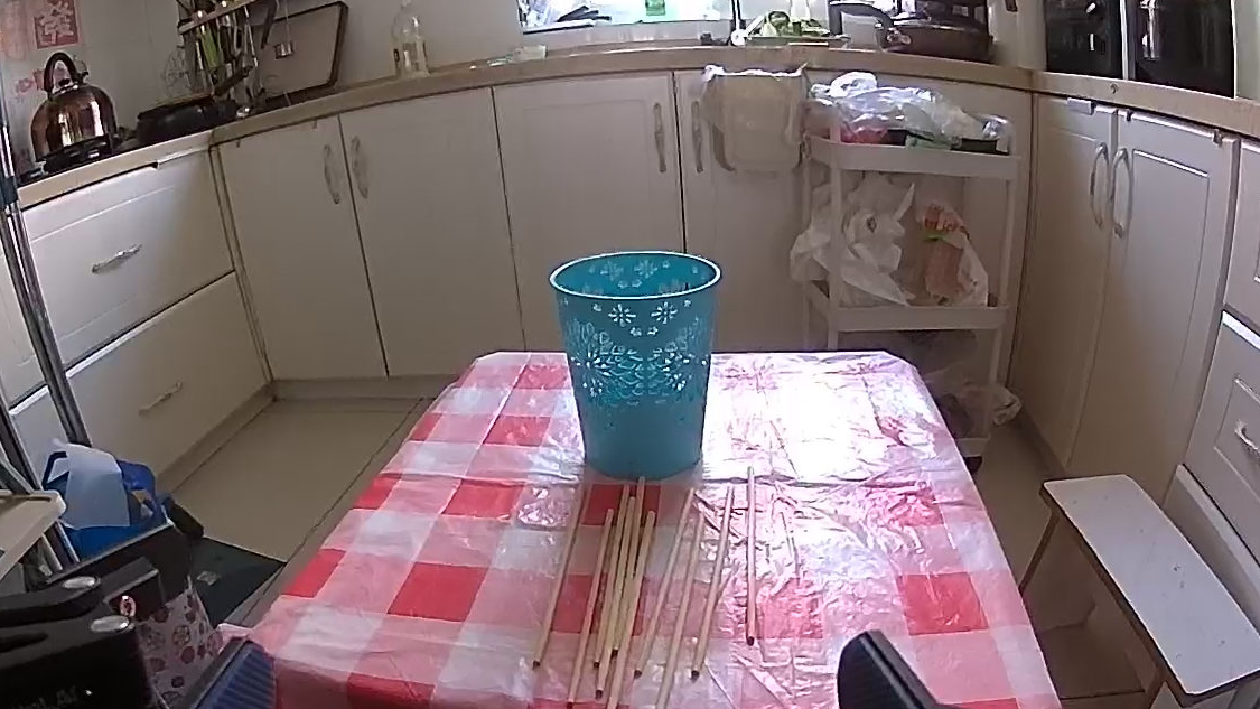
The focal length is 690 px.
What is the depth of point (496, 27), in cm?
165.9
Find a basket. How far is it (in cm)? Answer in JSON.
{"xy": [634, 316], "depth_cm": 47.4}
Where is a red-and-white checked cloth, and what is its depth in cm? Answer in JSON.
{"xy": [416, 706], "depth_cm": 36.9}
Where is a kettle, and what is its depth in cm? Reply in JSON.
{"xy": [74, 123], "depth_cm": 124.9}
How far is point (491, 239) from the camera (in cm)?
145.6
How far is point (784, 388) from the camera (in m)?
0.661
